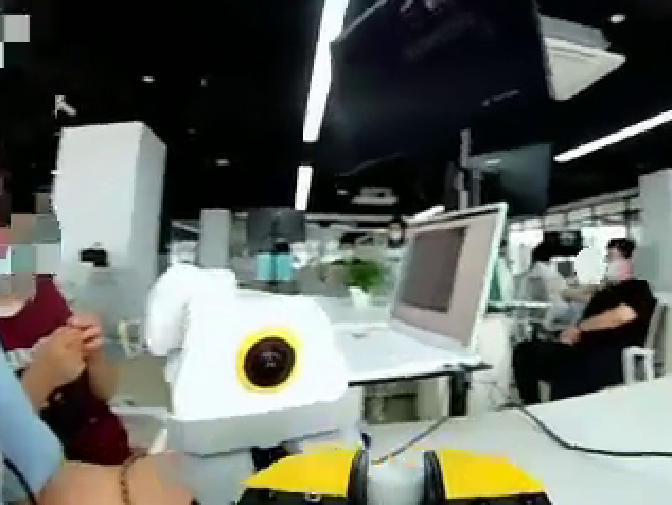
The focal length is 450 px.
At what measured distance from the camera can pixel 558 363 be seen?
2.068m

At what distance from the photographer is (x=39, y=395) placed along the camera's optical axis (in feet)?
1.816

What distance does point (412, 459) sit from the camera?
544 mm

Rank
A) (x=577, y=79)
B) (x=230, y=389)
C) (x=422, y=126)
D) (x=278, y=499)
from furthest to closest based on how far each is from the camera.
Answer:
(x=577, y=79) → (x=422, y=126) → (x=230, y=389) → (x=278, y=499)

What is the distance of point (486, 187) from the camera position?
6.656ft

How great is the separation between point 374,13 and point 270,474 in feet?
3.168

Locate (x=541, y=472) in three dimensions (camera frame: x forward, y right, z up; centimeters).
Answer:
(46.4, 24.5, -27.5)

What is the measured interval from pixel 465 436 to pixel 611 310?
6.050ft

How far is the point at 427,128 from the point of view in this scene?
0.753 meters

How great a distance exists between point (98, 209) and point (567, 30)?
4.363 meters

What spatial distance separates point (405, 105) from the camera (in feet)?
2.631

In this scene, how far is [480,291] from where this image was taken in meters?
0.652

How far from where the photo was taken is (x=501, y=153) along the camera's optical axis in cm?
200.4

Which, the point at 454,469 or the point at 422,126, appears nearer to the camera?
the point at 454,469

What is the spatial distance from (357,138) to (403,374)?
54.7 centimetres

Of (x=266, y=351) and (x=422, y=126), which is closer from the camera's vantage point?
(x=266, y=351)

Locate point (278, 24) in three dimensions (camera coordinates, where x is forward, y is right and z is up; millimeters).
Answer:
(3095, -480, 1720)

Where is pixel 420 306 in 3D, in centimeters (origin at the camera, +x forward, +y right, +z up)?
(83.9, 16.0, -10.3)

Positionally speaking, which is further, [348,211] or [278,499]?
[348,211]

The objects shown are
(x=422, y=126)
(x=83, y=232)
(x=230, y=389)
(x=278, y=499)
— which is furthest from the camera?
(x=83, y=232)

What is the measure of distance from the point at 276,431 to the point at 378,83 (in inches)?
32.37

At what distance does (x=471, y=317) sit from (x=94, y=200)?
14.297 feet

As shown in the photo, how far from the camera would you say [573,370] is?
1994 millimetres
